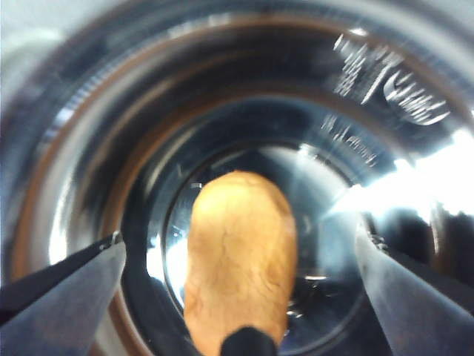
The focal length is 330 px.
Where along the depth axis is the oval orange-brown potato near (238, 256), counting from the camera in centimeters? Answer in JSON.
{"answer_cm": 11.5}
